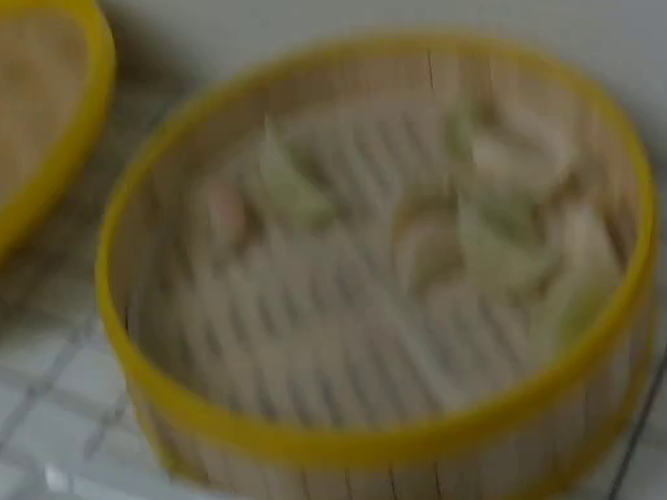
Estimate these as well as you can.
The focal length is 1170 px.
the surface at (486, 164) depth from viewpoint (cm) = 55.0
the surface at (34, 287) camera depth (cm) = 61.6
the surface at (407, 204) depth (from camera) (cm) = 56.1
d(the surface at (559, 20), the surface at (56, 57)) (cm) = 26.8
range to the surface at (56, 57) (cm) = 64.7
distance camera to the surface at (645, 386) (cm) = 51.4
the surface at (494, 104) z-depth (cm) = 57.8
